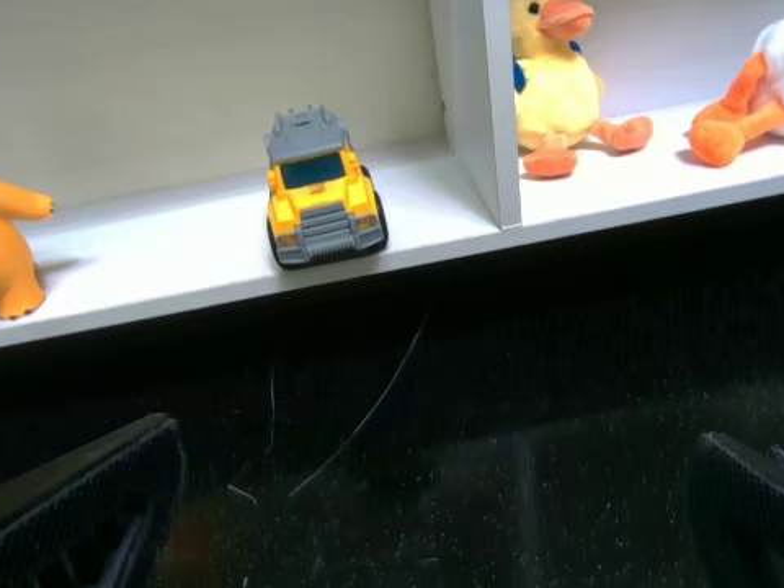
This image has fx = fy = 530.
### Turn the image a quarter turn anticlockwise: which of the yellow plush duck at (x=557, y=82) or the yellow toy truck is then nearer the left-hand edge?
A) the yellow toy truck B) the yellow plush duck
B

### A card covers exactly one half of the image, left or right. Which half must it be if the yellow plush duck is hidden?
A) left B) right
B

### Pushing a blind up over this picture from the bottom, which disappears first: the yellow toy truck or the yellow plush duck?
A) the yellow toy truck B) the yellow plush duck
A

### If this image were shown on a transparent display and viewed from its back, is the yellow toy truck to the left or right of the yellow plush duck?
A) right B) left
A

